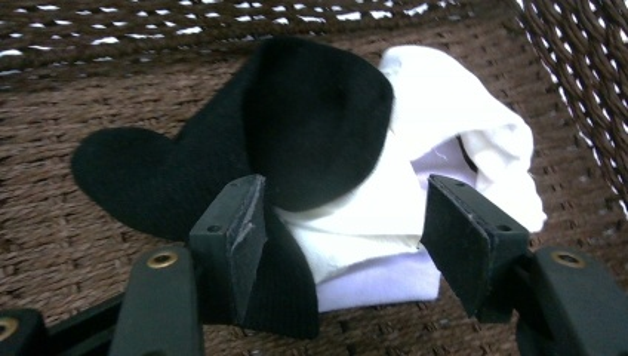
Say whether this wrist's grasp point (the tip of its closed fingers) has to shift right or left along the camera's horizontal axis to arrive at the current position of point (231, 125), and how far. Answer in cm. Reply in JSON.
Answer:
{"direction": "left", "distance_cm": 4.2}

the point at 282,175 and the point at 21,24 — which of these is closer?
the point at 282,175

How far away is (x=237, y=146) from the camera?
0.12 metres

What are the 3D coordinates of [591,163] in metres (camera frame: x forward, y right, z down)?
(0.209, 0.183, -0.009)

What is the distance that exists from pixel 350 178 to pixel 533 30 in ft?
0.65

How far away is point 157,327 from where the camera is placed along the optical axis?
0.05 m

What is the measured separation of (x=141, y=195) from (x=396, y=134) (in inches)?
4.53

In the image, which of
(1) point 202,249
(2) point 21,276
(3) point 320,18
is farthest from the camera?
(3) point 320,18

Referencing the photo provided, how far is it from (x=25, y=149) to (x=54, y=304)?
3.39 inches

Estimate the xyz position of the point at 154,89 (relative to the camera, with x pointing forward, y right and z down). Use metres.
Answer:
(0.193, -0.096, -0.053)

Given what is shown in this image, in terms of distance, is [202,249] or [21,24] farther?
[21,24]

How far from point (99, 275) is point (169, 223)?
0.224 ft

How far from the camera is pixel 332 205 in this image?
0.448 ft

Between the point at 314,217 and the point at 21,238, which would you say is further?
the point at 21,238

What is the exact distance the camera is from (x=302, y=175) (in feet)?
0.43

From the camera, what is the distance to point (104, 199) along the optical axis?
133 millimetres

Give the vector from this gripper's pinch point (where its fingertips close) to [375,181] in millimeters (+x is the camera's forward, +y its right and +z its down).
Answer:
(29, 17, -5)

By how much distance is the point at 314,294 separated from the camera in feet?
0.46

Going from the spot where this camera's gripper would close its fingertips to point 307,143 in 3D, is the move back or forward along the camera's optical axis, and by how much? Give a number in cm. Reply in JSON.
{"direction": "forward", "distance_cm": 2.5}

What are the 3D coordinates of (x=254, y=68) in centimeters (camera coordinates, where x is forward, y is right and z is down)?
(13.6, -2.5, -4.6)

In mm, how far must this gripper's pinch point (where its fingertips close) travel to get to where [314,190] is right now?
18

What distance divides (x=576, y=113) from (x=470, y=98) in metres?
0.13

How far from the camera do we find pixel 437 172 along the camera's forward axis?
176 mm

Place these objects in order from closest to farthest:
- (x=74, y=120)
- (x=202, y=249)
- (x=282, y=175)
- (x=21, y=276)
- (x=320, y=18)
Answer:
(x=202, y=249) < (x=282, y=175) < (x=21, y=276) < (x=74, y=120) < (x=320, y=18)

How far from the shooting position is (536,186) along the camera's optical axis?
20.2 centimetres

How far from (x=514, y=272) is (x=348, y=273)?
10.1 centimetres

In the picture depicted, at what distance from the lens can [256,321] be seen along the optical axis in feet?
0.47
